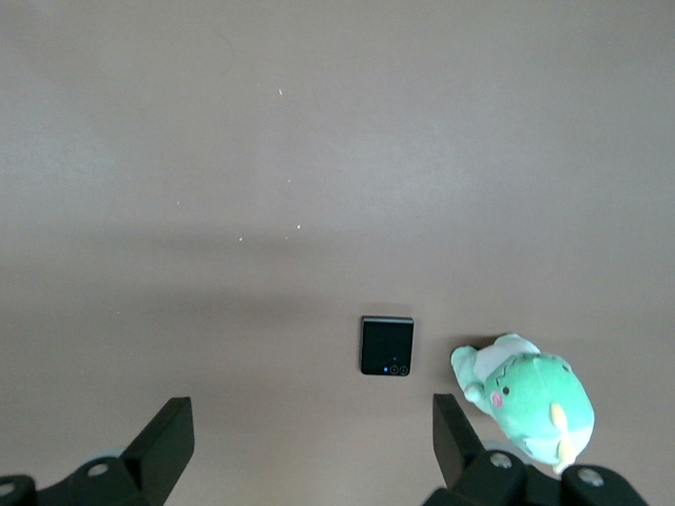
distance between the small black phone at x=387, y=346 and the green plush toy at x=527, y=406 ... 207 mm
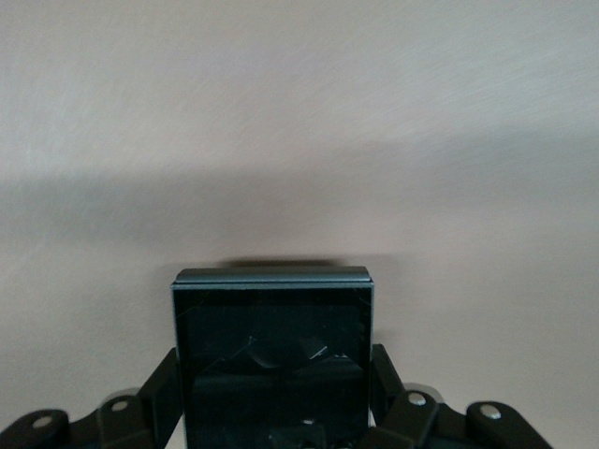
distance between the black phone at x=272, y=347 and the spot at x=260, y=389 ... 18 mm
